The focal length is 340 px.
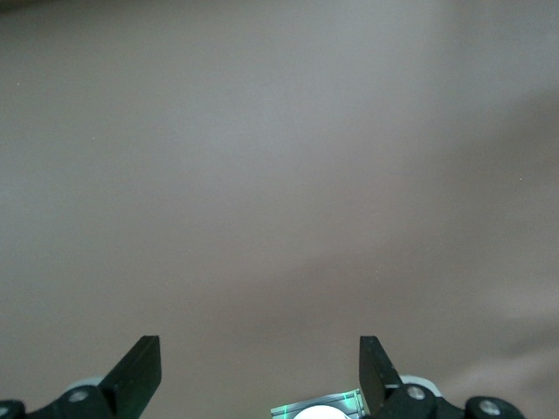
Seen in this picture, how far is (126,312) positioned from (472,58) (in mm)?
852

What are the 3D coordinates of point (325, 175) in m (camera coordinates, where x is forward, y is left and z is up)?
(0.668, -0.085, 0.074)

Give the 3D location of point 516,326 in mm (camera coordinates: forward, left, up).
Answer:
(707, -495, -240)

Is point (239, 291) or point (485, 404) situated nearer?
point (485, 404)

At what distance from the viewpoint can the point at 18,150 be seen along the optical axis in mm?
653

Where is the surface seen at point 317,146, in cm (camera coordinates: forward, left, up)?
(66.1, -6.9, 13.1)

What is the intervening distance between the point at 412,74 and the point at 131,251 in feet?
2.147

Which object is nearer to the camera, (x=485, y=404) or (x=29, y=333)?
(x=485, y=404)

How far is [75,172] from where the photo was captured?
0.659 metres

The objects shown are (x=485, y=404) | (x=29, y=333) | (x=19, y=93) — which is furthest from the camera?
(x=29, y=333)

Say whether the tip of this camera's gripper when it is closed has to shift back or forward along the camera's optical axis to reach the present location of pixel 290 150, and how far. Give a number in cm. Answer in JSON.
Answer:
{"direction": "forward", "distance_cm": 49.7}

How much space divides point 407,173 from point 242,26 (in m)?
0.425

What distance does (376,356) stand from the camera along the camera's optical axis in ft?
0.419

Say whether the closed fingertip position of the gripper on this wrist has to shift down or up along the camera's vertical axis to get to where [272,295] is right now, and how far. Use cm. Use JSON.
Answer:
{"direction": "down", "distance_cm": 10.6}

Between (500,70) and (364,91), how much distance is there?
26.7cm

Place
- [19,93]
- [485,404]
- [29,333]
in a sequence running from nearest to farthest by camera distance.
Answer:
[485,404], [19,93], [29,333]

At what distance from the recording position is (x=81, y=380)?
0.705m

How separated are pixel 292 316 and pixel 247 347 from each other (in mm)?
115

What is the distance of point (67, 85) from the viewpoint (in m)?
0.641

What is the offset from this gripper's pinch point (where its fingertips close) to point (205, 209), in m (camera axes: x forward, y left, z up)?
(0.507, 0.141, 0.069)

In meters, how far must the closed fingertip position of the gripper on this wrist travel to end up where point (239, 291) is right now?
0.540

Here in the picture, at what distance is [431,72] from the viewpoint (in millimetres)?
650

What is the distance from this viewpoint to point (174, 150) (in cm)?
65.8

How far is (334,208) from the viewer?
675mm

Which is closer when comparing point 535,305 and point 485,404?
point 485,404

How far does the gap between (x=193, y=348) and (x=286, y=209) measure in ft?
1.145

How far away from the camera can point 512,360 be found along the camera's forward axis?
0.715 meters
